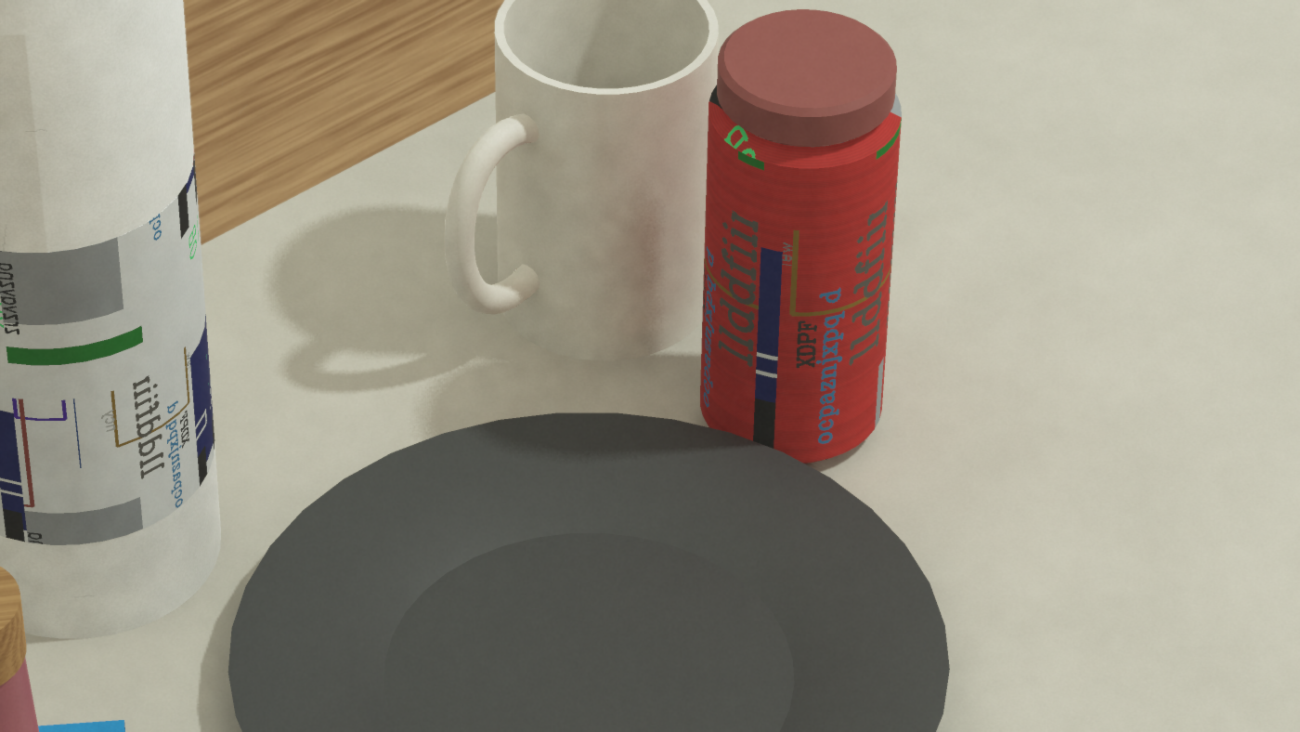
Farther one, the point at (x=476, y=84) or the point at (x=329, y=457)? the point at (x=476, y=84)
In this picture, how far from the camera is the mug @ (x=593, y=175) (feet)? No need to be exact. 4 ft
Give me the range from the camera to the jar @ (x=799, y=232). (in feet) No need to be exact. 4 ft
